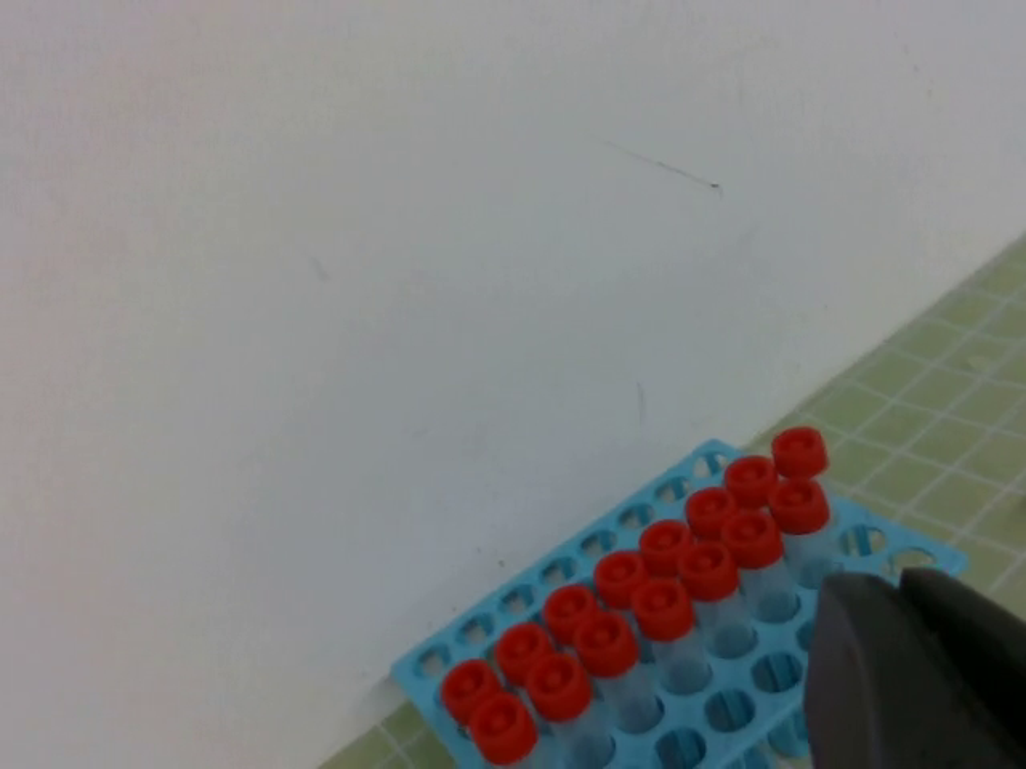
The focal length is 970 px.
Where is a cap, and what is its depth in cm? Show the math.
Position in the image: (664, 612)
Edge pixels: (649, 584), (676, 638)
Size in pixels = √((676 − 649)² + (638 − 584)²) = 60 px
Physical size ≈ 2.9 cm
Distance = focal length × physical size ÷ size in pixels = 970 × 2.9 ÷ 60 = 46.9 cm
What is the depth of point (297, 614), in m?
0.564
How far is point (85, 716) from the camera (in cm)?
53.2
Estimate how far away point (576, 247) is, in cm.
57.7
